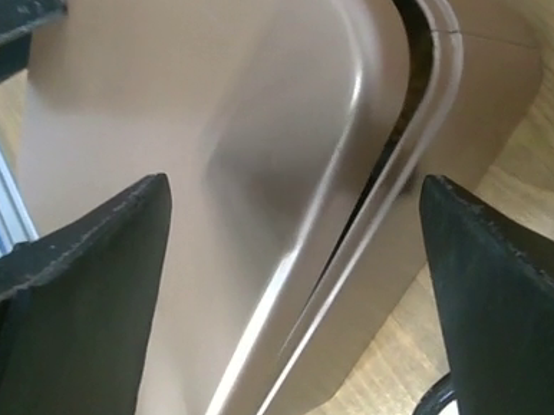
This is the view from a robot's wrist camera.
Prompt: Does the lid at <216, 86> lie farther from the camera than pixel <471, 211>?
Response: Yes.

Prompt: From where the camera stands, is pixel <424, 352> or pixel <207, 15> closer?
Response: The nearer one is pixel <207, 15>.

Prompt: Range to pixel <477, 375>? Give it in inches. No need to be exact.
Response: 4 inches or so.

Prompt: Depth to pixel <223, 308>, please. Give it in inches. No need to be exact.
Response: About 6 inches.

